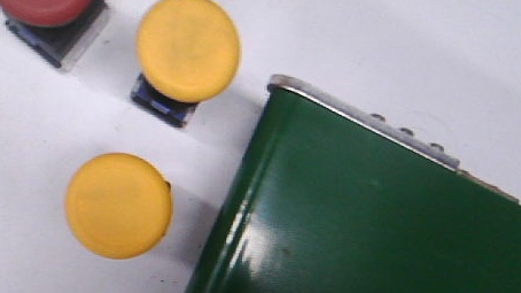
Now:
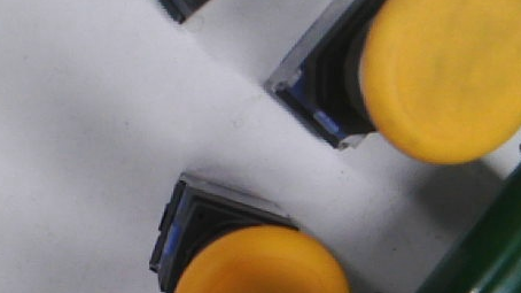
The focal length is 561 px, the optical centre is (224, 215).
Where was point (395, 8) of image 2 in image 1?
[144, 24]
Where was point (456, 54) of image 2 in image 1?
[182, 40]
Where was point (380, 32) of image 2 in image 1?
[139, 37]
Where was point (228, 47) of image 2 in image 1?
[101, 81]
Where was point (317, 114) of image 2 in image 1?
[152, 103]
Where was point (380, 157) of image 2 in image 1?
[220, 131]
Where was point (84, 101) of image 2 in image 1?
[14, 132]
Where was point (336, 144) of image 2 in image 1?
[180, 124]
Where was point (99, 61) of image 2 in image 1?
[19, 105]
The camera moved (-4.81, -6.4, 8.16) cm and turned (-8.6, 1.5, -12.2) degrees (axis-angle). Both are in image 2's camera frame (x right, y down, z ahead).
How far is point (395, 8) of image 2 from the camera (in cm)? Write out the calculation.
In image 1: (144, 24)
Lens distortion: small
With the camera's turn undone = (144, 24) rotated by (8.6, -1.5, 12.2) degrees = (178, -92)
Shift in x = 178 - 395 = -217 px
Pixels from centre = 178 - 224 = -46 px
Depth = (focal length * move right - pixels from centre * move ahead) / shift = (561 * (-4.81) - (-46) * 8.16) / (-217) = (-2698.41 - (-375.36)) / (-217) = -2323.05 / (-217) = 10.7 cm
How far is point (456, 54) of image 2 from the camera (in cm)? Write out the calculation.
In image 1: (182, 40)
Lens distortion: small
With the camera's turn undone = (182, 40) rotated by (8.6, -1.5, 12.2) degrees = (214, -64)
Shift in x = 214 - 456 = -242 px
Pixels from centre = 214 - 224 = -10 px
Depth = (focal length * move right - pixels from centre * move ahead) / shift = (561 * (-4.81) - (-10) * 8.16) / (-242) = (-2698.41 - (-81.6)) / (-242) = -2616.81 / (-242) = 10.8 cm
